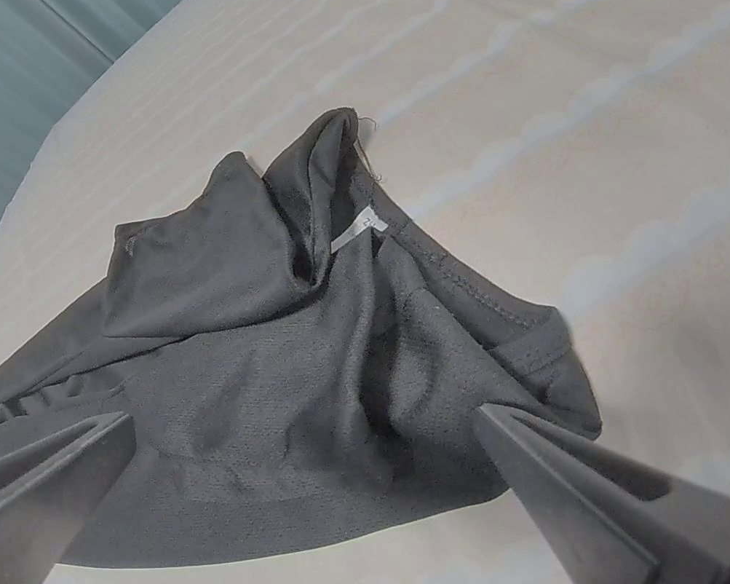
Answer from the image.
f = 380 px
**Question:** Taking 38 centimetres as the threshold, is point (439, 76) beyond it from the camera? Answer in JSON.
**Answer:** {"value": false}

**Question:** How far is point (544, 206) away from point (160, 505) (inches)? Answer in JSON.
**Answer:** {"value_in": 8.8}

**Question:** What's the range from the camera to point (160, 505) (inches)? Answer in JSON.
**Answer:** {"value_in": 6.2}

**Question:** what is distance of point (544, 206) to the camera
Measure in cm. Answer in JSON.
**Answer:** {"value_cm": 15.4}

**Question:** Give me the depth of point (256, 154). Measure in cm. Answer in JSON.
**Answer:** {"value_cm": 26.6}

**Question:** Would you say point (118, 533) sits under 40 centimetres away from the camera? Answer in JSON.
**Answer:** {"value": true}

